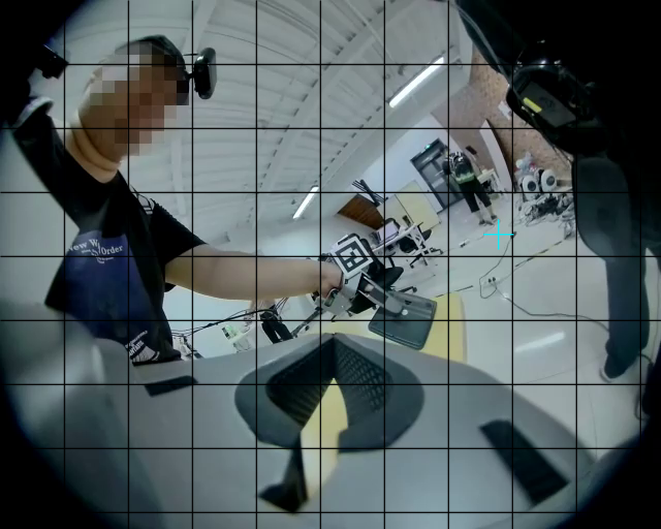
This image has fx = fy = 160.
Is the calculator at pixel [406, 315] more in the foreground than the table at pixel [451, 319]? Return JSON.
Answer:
{"result": false}
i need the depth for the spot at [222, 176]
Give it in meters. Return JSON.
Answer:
{"result_m": 1.91}
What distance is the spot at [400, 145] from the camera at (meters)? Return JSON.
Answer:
{"result_m": 6.38}
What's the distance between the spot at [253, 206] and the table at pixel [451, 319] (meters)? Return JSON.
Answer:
{"result_m": 3.75}
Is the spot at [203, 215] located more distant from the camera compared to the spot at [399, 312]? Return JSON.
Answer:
{"result": true}
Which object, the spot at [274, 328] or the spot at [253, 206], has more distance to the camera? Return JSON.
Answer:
{"result": "spot at [253, 206]"}
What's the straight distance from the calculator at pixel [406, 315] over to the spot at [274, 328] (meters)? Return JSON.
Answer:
{"result_m": 2.73}
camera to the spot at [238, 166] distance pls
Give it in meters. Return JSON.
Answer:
{"result_m": 1.96}
